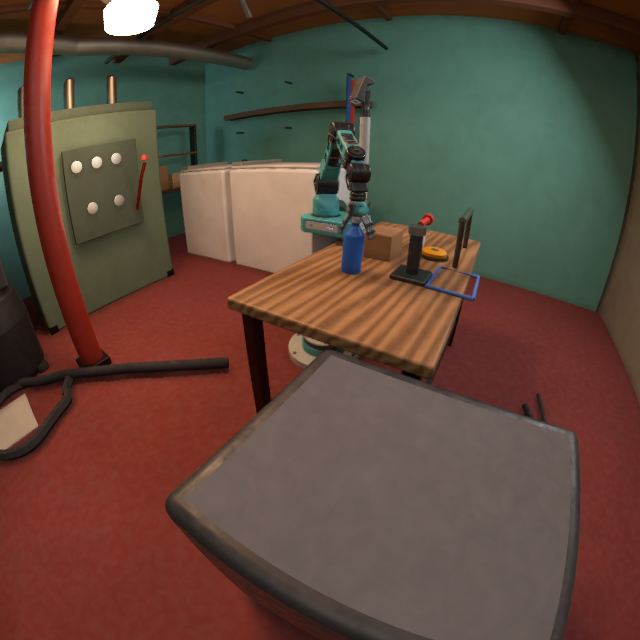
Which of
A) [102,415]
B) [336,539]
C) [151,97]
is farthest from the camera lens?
[151,97]

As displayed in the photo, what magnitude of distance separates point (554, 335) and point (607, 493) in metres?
1.637

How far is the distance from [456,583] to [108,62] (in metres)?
5.333

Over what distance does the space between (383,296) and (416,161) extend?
2920 mm

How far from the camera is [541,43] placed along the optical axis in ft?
5.734

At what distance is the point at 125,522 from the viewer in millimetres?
958

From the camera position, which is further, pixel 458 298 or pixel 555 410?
pixel 555 410

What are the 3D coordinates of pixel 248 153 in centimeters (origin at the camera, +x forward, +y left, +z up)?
(433.6, 111.6, 259.8)

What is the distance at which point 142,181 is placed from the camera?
2333 millimetres

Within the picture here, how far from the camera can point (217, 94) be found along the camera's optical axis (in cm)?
408.6

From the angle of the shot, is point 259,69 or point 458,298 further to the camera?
point 259,69

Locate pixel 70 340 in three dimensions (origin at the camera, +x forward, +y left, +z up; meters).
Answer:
(2.090, 2.138, -0.176)

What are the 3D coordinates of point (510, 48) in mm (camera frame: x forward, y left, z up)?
(1974, -2012, 2868)

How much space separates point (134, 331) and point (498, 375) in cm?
275.0

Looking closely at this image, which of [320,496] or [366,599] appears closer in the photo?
[366,599]

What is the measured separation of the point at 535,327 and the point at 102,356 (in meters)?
3.546

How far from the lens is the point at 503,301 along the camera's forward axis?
110.93 inches

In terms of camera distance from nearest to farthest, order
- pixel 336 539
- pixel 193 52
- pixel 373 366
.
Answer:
pixel 336 539
pixel 373 366
pixel 193 52

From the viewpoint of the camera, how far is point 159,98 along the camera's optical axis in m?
3.550

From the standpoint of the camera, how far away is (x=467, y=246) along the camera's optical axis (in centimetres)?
166.2

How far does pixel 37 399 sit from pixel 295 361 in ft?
6.091

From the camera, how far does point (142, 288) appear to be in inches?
116.80

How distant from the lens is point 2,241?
234.2 cm
